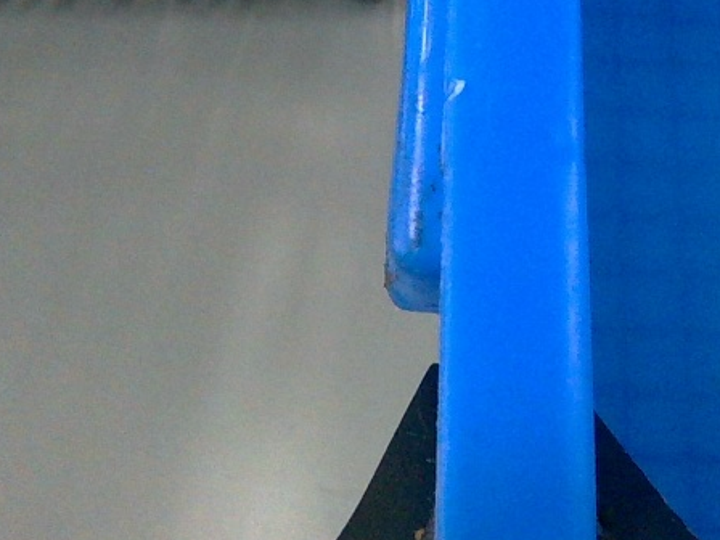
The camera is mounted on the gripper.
(1) How far is the spot at (410, 462) from where the picture was taken? Answer in m.
Solution: 0.078m.
(2) what's the gap in depth from the spot at (561, 52) to the spot at (695, 442)
Answer in m.
Solution: 0.135m.
(3) What's the depth to the spot at (629, 479)? Answer in m.
Solution: 0.073m.
(4) What's the z-distance of the spot at (531, 535) from the camera? Answer in m.
Solution: 0.060m.
